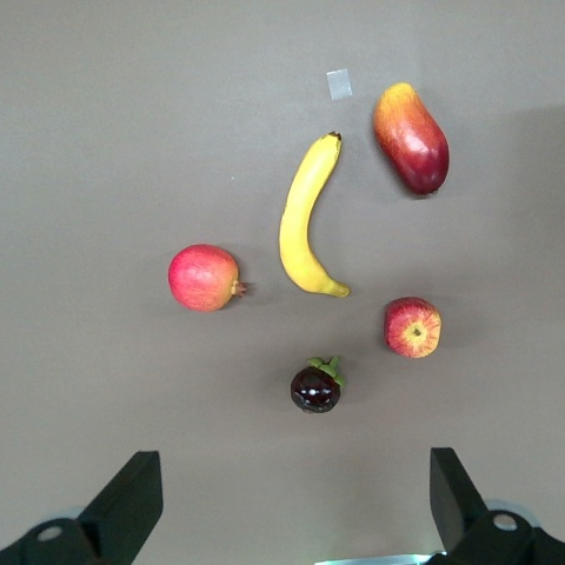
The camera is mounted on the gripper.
<question>In this image, is the purple fruit less than 26 cm from the tips of the fingers?</question>
<answer>No.</answer>
